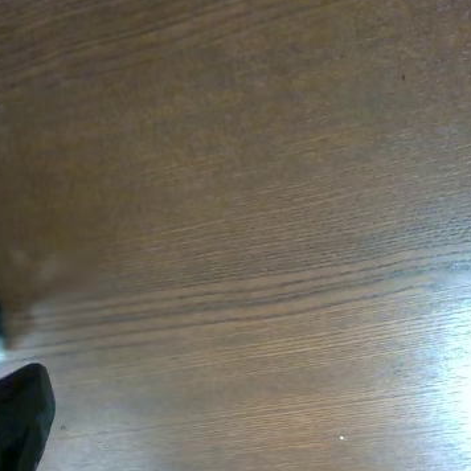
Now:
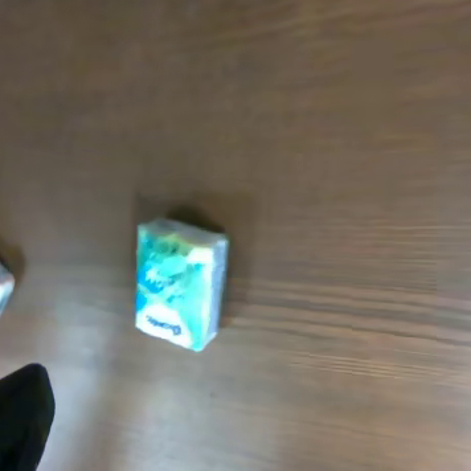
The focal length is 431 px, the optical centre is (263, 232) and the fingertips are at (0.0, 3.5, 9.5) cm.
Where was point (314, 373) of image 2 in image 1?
[145, 378]
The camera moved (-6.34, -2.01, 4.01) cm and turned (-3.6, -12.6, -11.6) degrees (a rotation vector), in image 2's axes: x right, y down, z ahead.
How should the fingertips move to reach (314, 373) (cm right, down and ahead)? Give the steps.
Match in image 1: (145, 378)
Lens distortion: small
Corrected for the turn = (145, 378) rotated by (3.6, 12.6, 11.6) degrees = (221, 328)
Shift in x = 221 - 314 = -93 px
Pixels from centre = 221 - 263 = -42 px
Depth = (focal length * move right - pixels from centre * move ahead) / shift = (431 * (-6.34) - (-42) * 4.01) / (-93) = (-2732.54 - (-168.42)) / (-93) = -2564.12 / (-93) = 27.6 cm
Right of the camera = (x - centre x) * depth / focal length = (314 - 263) * 27.6 / 431 = 3.3 cm
Down from the camera = (y - centre y) * depth / focal length = (373 - 232) * 27.6 / 431 = 9.0 cm
From the fingertips = (right, down, depth) - fingertips = (3.3, 9.0, 27.6) - (0.0, 3.5, 9.5) = (3.3, 5.5, 18.1) cm
Between the fingers? no
